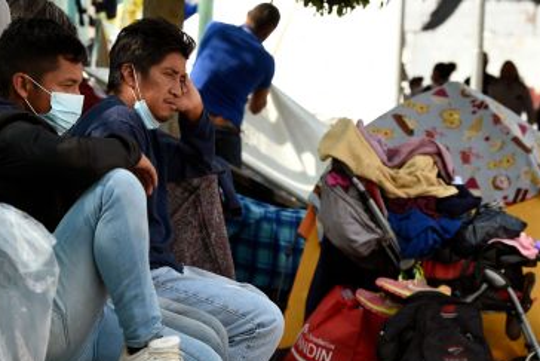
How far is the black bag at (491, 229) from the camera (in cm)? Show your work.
Edges: (451, 251), (524, 221)
Actual span ≈ 37.8 cm
Span in the image = sqrt((524 - 451)^2 + (251 - 221)^2) = 79 px
Focal length ≈ 1690 px
Depth = focal length * actual span / span in the image = 1690 * 37.8 / 79 = 808.6 cm
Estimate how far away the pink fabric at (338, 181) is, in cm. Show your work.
Edges: (325, 177), (352, 183)
Actual span ≈ 13.3 cm
Span in the image = sqrt((352 - 325)^2 + (183 - 177)^2) = 28 px
Depth = focal length * actual span / span in the image = 1690 * 13.3 / 28 = 802.8 cm
